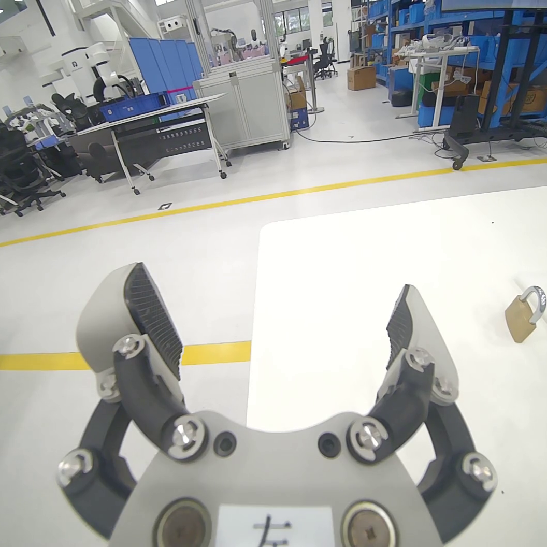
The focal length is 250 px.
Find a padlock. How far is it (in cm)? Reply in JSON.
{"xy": [520, 321], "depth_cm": 26.3}
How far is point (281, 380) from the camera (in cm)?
28.9
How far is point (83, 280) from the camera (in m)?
1.844
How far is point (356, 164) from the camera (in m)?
2.304
